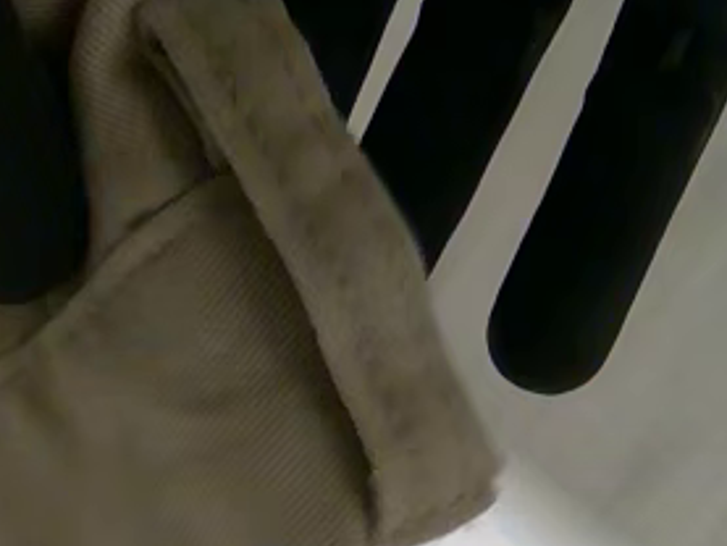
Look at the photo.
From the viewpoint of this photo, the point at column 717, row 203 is 58.5 cm away.
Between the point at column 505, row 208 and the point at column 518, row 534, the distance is 20.0 cm.
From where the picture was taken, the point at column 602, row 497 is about 62.5 cm away.
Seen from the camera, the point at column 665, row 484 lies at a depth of 61.0 cm.
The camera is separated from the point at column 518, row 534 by 64.7 cm.
